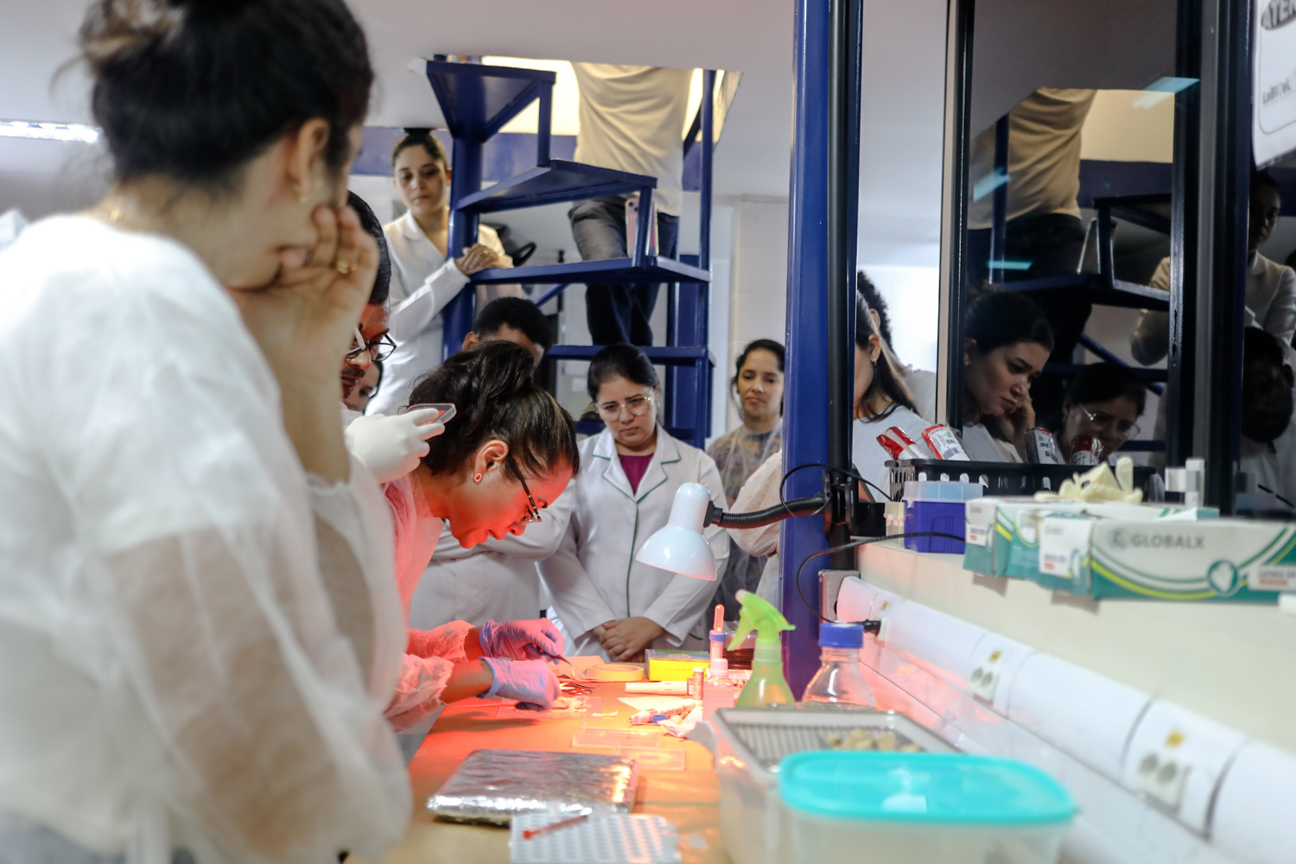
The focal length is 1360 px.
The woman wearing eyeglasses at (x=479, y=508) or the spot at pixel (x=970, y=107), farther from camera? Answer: My answer is the spot at pixel (x=970, y=107).
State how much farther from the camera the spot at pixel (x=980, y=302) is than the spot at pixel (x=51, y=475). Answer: It's 1.4 metres deeper.
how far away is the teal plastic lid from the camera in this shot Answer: 1.0 metres or so.
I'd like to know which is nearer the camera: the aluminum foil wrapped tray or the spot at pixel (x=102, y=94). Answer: The spot at pixel (x=102, y=94) is the nearer one.
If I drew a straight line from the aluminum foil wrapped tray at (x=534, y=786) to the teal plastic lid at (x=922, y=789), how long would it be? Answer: It's about 0.5 metres.
